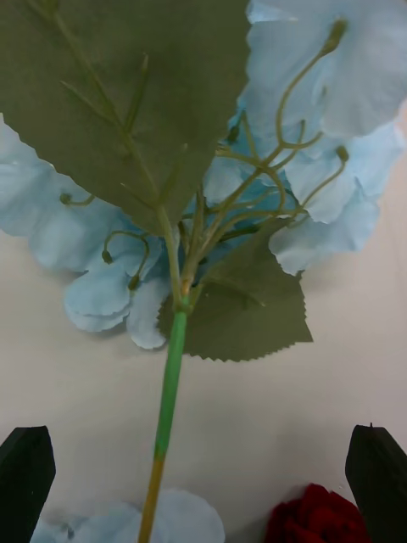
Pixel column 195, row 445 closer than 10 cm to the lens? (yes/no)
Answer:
no
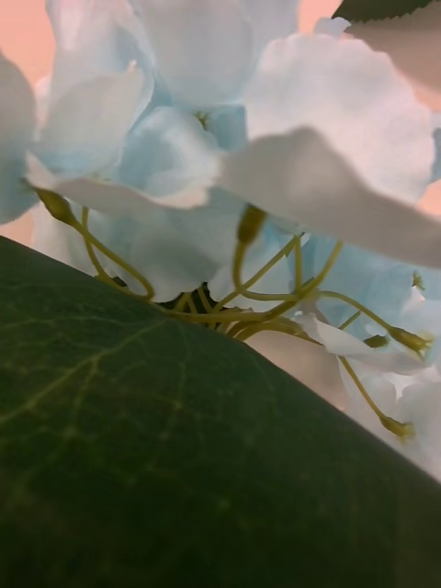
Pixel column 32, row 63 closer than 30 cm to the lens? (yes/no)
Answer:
yes
